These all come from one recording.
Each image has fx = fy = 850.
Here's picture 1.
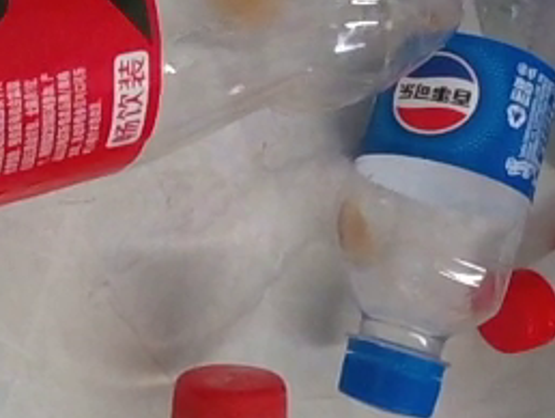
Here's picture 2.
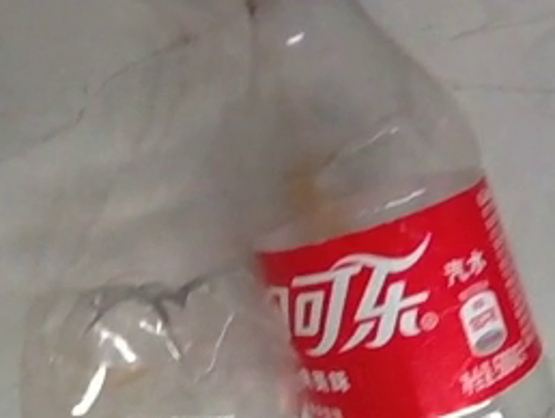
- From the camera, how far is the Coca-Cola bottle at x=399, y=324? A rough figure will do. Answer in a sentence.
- Looking through the camera, the Coca-Cola bottle at x=399, y=324 is about 200 mm away.
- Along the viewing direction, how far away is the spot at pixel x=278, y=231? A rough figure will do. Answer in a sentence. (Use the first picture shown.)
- In camera coordinates, the spot at pixel x=278, y=231 has a depth of 271 mm.
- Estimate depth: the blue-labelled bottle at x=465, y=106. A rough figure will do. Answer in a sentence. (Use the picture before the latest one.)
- Relative to the camera, the blue-labelled bottle at x=465, y=106 sits at a depth of 246 mm.
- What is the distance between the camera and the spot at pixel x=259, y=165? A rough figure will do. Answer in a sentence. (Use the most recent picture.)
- Relative to the camera, the spot at pixel x=259, y=165 sits at a depth of 233 mm.
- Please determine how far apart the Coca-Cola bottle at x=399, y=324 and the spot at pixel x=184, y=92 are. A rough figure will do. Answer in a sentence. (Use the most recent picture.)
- The estimated distance from the spot at pixel x=184, y=92 to the Coca-Cola bottle at x=399, y=324 is 85 mm.
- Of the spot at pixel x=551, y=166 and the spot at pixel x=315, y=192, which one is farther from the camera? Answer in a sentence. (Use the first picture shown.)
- Of the pair the spot at pixel x=315, y=192 and the spot at pixel x=551, y=166, the one farther out is the spot at pixel x=551, y=166.
